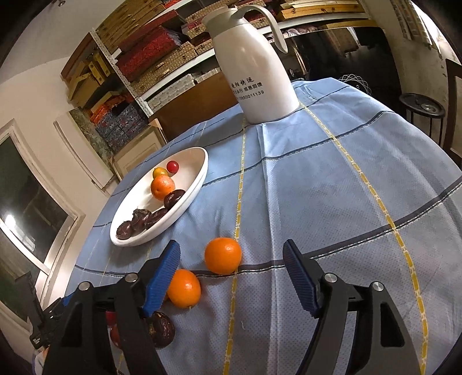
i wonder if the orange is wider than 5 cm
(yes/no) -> No
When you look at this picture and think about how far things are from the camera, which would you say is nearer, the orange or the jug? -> The orange
